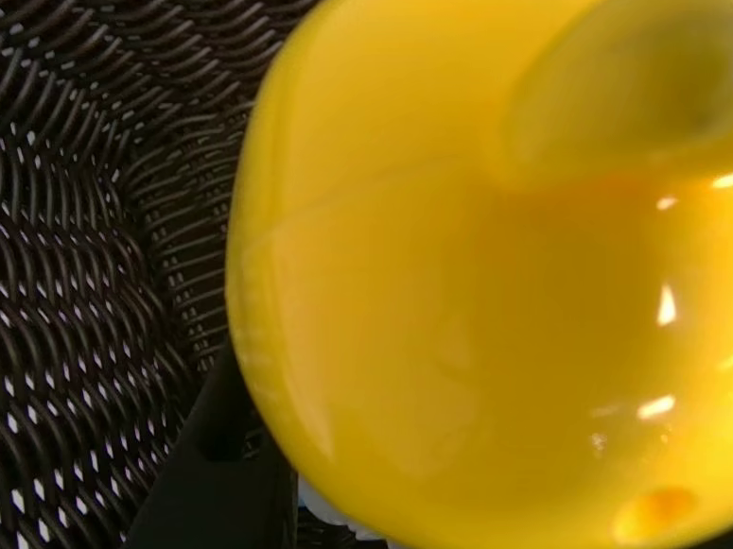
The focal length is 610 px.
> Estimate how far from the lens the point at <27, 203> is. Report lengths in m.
Around 0.160 meters
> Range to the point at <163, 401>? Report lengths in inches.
Around 7.0 inches
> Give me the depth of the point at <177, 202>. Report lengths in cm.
Around 19.8 centimeters
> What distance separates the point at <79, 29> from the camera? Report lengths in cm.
Around 15.5 centimeters
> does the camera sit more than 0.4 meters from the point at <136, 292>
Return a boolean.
False
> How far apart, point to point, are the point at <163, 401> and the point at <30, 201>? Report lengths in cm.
Around 6.6 centimeters
